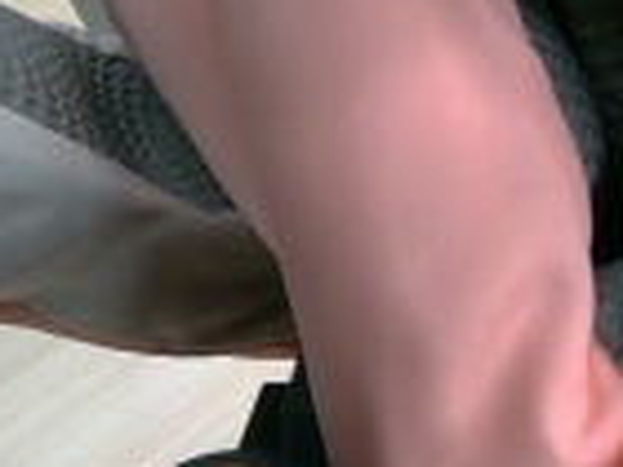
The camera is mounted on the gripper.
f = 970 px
the surface at x=331, y=153 camera distance (m): 0.066
the surface at x=211, y=371 camera range (m): 0.370
farther from camera (the surface at x=6, y=389 vs the surface at x=393, y=175): surface at x=6, y=389
viewer distance to the surface at x=198, y=51 (m): 0.076
